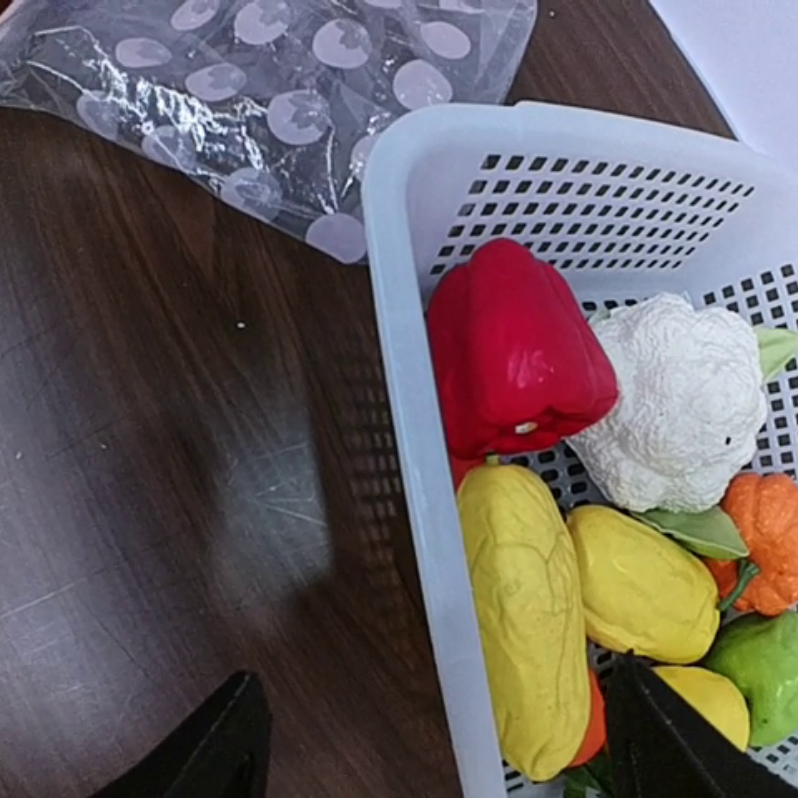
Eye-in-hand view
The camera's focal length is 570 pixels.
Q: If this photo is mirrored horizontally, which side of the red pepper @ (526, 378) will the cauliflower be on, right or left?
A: Left
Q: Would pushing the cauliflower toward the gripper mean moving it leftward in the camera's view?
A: Yes
